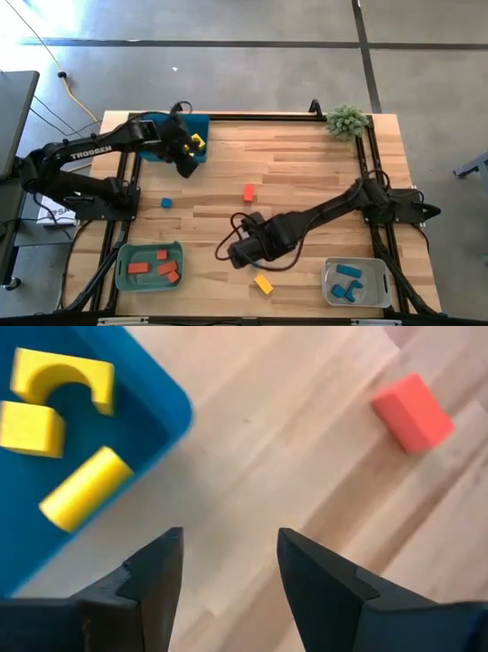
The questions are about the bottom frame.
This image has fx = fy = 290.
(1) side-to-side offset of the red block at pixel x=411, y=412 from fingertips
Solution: right by 161mm
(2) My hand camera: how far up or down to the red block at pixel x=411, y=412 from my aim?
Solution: up by 35mm
